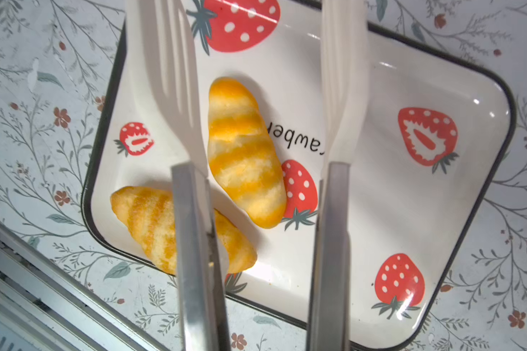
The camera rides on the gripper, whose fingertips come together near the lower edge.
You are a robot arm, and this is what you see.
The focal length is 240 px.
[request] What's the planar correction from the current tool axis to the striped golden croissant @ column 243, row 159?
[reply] 0.018 m left and 0.025 m up
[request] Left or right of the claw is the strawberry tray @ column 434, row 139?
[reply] Right
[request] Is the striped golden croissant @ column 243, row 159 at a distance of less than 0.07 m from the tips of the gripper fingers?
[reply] No
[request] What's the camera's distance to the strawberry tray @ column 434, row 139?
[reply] 0.225 m
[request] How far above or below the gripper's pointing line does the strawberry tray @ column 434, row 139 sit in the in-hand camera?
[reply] 0.033 m up
